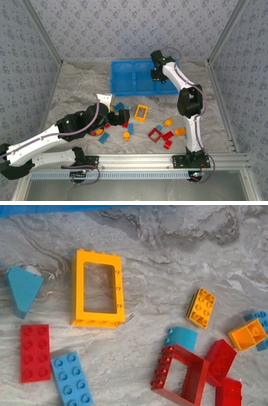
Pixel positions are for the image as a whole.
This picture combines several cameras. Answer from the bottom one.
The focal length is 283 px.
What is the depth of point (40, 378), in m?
0.309
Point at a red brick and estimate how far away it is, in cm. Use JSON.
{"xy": [34, 352], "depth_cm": 31.7}
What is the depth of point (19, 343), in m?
0.331
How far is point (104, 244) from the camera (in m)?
0.440
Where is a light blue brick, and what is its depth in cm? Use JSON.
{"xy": [72, 381], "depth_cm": 31.9}
